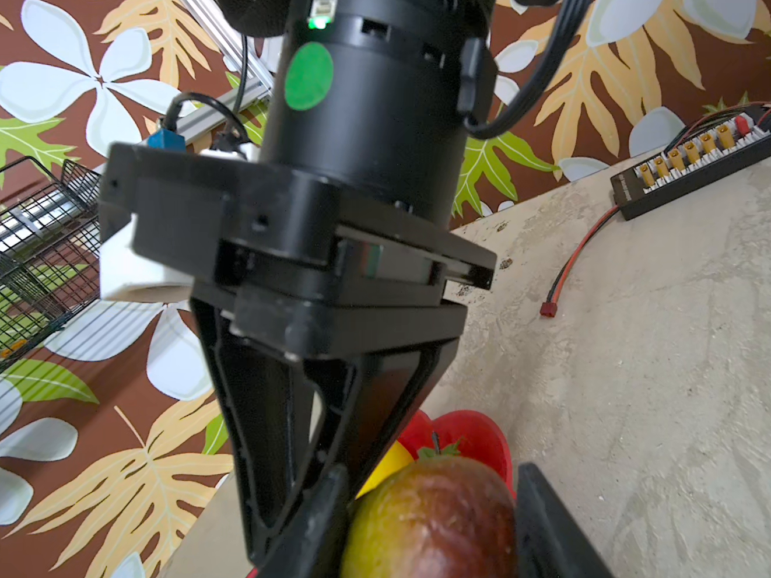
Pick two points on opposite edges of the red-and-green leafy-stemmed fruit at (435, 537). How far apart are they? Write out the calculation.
True span ≈ 3.4 cm
Endpoints: (348, 537), (515, 537)
Span in pixels = 515 - 348 = 167 px
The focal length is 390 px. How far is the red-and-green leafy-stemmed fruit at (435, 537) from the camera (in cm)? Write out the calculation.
Distance from the camera = focal length * true span / span in pixels = 390 * 3.4 / 167 = 7.9 cm
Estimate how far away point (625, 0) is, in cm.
44.7
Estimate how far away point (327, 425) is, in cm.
9.5
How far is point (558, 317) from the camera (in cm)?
36.1
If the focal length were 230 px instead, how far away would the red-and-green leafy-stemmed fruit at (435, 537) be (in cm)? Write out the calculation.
Distance from the camera = focal length * true span / span in pixels = 230 * 3.4 / 167 = 4.7 cm
